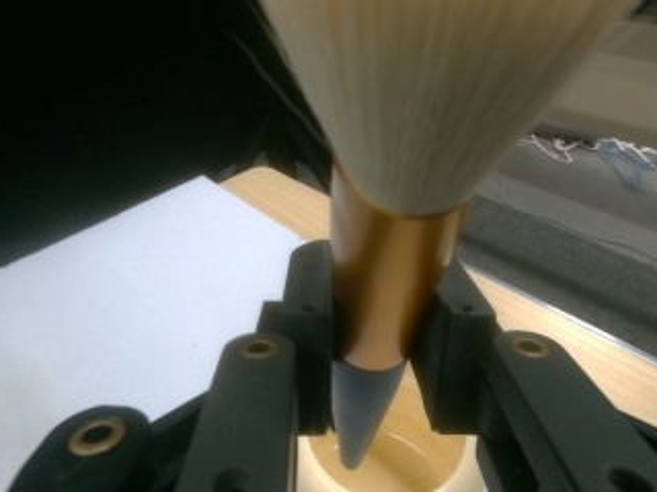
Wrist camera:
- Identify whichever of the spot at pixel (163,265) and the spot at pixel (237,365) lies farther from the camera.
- I think the spot at pixel (163,265).
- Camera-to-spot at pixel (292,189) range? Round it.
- Looks like 0.59 m.
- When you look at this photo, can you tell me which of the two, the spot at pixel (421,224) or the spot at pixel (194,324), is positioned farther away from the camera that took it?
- The spot at pixel (194,324) is the more distant one.
